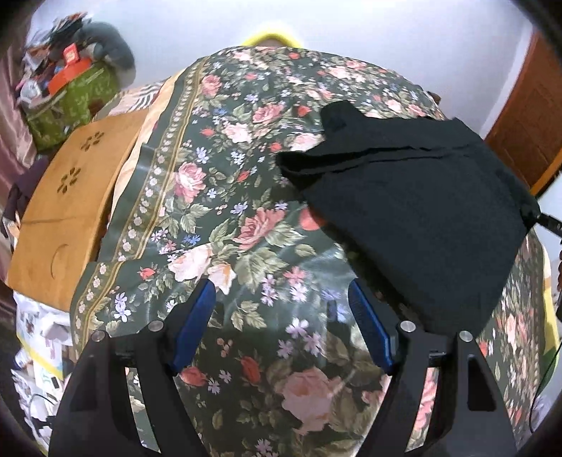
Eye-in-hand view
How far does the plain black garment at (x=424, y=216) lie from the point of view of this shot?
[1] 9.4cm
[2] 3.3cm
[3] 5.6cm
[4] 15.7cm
4
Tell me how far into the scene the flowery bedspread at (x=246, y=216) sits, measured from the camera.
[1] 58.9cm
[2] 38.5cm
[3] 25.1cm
3
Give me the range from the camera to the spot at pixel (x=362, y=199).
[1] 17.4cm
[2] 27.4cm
1
